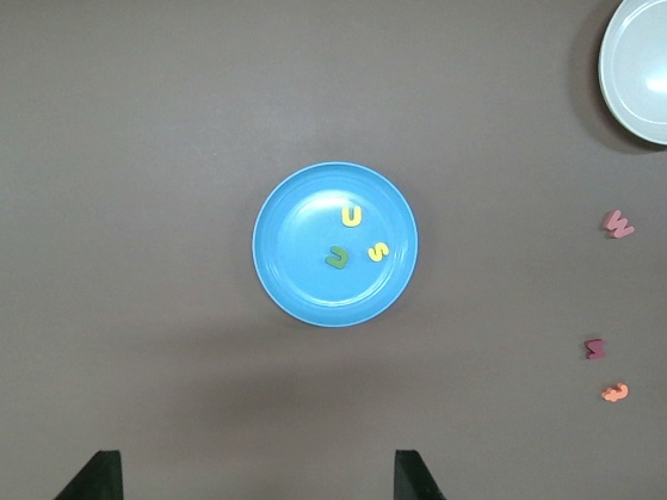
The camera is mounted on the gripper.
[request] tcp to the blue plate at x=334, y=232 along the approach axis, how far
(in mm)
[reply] roughly 413 mm
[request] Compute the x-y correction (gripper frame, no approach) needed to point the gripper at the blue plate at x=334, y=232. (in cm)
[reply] right by 6.6 cm / up by 9.2 cm
